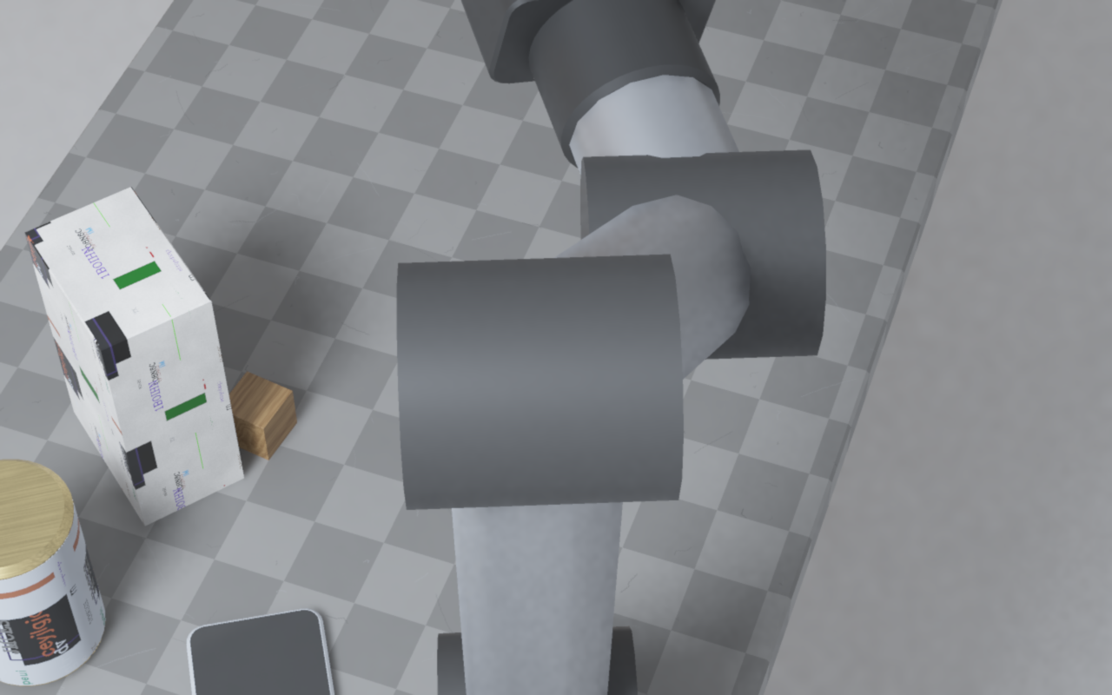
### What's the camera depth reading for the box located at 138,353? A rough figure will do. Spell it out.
One hundred fourteen centimetres.

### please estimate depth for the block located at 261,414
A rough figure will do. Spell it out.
One hundred twenty-five centimetres.

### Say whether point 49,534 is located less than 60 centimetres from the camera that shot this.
No.

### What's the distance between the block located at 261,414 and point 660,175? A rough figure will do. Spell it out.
Forty-four centimetres.

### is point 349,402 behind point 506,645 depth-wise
Yes.

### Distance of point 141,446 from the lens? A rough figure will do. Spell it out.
One hundred nineteen centimetres.

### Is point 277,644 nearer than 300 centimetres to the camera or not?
Yes.

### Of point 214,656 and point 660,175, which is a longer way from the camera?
Point 214,656.

